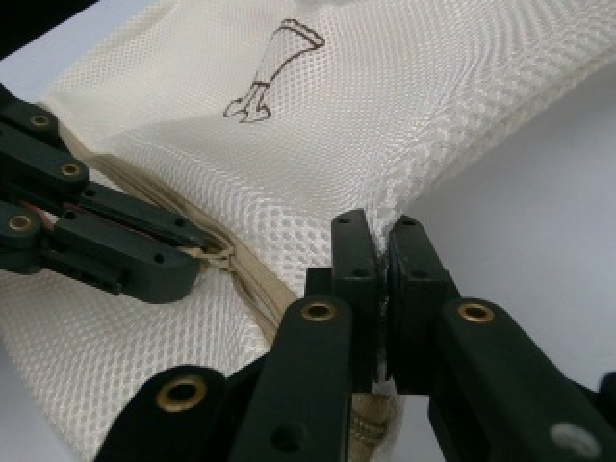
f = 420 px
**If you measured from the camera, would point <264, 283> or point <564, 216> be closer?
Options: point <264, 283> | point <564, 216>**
point <264, 283>

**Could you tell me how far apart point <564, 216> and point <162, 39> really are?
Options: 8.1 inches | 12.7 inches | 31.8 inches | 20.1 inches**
12.7 inches

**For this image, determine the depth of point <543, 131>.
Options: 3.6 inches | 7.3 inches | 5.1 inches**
7.3 inches

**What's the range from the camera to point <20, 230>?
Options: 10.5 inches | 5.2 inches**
5.2 inches

